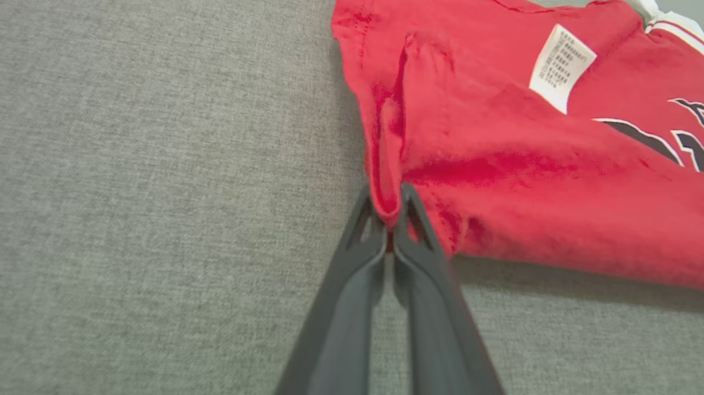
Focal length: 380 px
<question>Quick one: the surface at (423, 25) or the surface at (121, 248), which is farther out from the camera?</question>
<answer>surface at (423, 25)</answer>
<question>Depth of the surface at (437, 170) from the viewer? Give it in centimeters. Digits only.</question>
<answer>12.4</answer>
<question>Is the surface at (480, 243) less than 30 cm from the camera?</question>
<answer>yes</answer>
<question>At what distance from the camera does the surface at (382, 333) appear? Give it in centimeters. Digits only.</question>
<answer>12.2</answer>
<question>Distance of the surface at (176, 180) from camera < 6.3 cm?</question>
<answer>no</answer>
